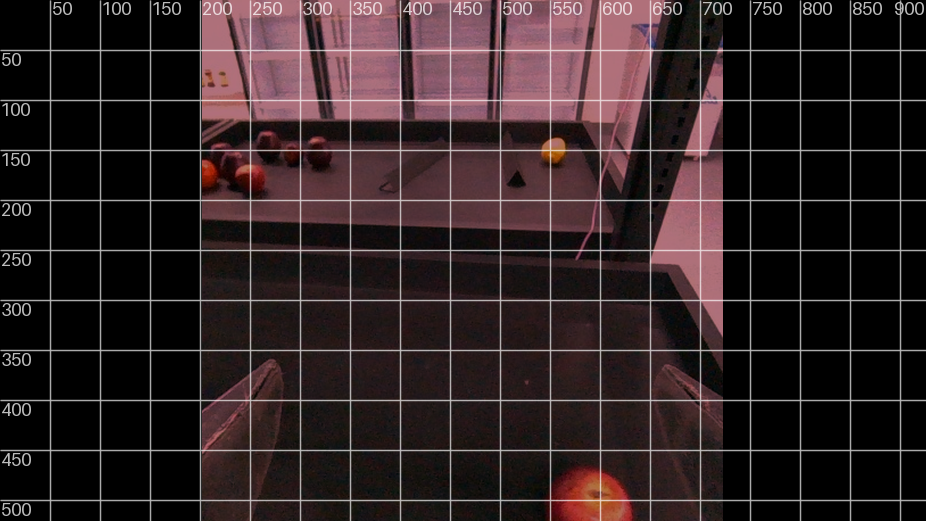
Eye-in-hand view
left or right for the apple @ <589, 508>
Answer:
Right
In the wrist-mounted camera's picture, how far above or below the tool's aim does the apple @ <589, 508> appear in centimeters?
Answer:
Down by 32.3 cm
